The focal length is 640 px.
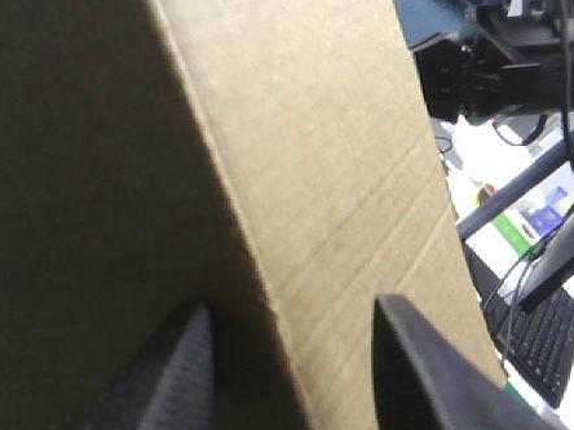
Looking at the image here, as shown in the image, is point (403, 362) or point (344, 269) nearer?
point (403, 362)

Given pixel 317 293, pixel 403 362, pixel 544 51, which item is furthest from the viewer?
pixel 544 51

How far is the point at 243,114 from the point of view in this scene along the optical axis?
0.117 meters

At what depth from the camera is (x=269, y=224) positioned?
118 mm

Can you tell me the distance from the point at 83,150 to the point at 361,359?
0.249ft

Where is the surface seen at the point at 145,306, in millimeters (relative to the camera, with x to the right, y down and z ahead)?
(-27, 17, 123)

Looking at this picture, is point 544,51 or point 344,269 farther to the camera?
point 544,51

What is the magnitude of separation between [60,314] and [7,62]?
5.1 centimetres

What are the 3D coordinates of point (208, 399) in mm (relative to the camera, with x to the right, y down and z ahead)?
(-13, 31, 111)

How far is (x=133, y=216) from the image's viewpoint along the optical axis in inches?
4.53

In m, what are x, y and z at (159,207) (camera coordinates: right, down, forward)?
(-0.022, -0.001, 0.112)

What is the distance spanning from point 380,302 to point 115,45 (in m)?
0.062

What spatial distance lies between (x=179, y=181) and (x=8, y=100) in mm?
35

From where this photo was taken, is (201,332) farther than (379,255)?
No

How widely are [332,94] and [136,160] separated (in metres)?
0.065

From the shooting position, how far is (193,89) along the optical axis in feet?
0.337

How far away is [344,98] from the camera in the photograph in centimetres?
16.6

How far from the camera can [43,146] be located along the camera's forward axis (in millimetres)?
115

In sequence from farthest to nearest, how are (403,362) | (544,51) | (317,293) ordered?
(544,51) → (317,293) → (403,362)

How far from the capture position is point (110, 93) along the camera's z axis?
106mm

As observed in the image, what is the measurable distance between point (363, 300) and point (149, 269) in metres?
0.056

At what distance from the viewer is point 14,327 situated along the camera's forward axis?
5.42 inches

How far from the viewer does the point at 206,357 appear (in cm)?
10.8
